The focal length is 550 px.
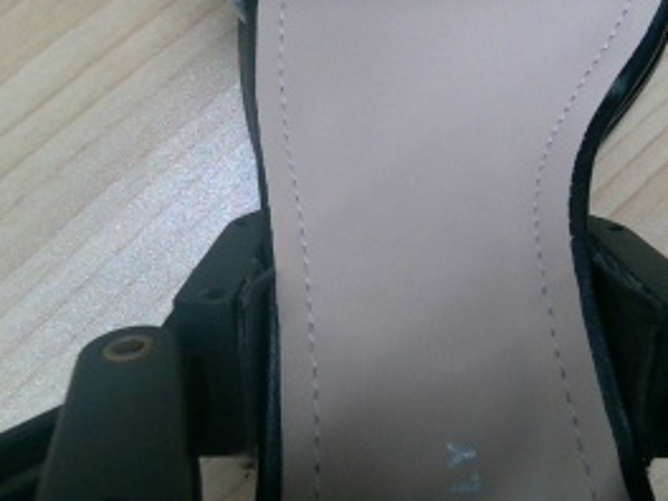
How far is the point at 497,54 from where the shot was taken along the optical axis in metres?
0.084

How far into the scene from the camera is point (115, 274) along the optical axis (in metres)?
0.113

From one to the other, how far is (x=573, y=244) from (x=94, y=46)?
0.334ft

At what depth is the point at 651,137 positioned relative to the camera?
0.364ft

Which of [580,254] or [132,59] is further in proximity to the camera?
[132,59]

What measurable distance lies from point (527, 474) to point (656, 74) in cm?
9.5

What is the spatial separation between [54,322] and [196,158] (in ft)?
0.139

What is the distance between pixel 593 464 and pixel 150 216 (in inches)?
3.59

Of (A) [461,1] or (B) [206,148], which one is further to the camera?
(B) [206,148]

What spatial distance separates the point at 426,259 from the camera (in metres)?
0.072

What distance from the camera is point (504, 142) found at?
0.258 ft

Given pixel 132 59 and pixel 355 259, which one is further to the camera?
pixel 132 59

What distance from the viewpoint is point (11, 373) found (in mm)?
113

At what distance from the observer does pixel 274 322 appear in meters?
0.074

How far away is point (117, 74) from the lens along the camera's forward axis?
11.7cm

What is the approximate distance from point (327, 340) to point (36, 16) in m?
0.098

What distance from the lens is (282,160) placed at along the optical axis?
0.266ft

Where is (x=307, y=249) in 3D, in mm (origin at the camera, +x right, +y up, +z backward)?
(-3, 0, -74)

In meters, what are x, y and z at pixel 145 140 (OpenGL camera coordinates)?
(-0.038, 0.022, -0.116)

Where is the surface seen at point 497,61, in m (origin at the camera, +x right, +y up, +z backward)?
(0.026, 0.029, -0.084)
